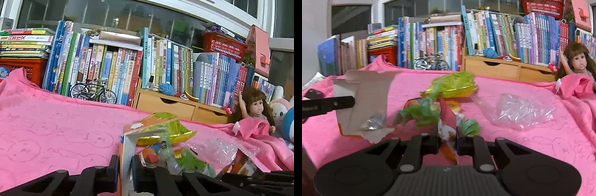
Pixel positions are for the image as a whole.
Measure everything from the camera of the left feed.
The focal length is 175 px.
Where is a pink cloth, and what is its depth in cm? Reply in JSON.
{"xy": [23, 133], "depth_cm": 32.9}
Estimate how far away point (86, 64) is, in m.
0.64
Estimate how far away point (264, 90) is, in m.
0.61
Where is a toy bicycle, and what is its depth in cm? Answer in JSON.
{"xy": [94, 91], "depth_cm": 66.3}
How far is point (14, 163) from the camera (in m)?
0.24
